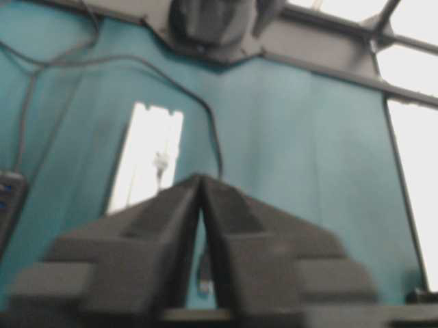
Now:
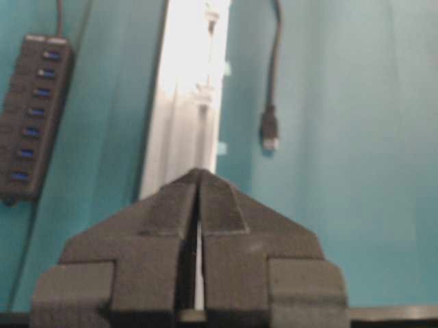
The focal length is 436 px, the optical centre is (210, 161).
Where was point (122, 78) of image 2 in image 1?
[71, 214]
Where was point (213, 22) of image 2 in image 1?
[162, 169]
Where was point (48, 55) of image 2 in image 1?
[4, 188]
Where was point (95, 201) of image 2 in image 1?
out of view
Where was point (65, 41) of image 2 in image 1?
[21, 175]
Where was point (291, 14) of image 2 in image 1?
[231, 166]
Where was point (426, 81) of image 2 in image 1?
[346, 233]
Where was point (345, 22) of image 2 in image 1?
[277, 176]
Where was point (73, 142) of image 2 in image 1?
[15, 275]
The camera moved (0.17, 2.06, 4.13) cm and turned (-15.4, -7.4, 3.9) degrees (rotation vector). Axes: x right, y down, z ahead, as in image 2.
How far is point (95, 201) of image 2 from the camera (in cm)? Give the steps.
In image 1: out of view, so can't triangulate
Depth: about 37.7 cm
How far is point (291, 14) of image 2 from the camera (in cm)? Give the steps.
In image 1: (231, 166)
Lens distortion: small
With the camera's turn undone = (231, 166) rotated by (15.4, 7.4, -3.9) degrees = (286, 42)
Shift in y = 42 - 14 = 28 px
Pixels from centre = 42 - 161 = -119 px
Depth = (focal length * move down - pixels from centre * move ahead) / shift = (436 * 2.06 - (-119) * 4.13) / 28 = (898.16 - (-491.47)) / 28 = 1389.63 / 28 = 49.6 cm
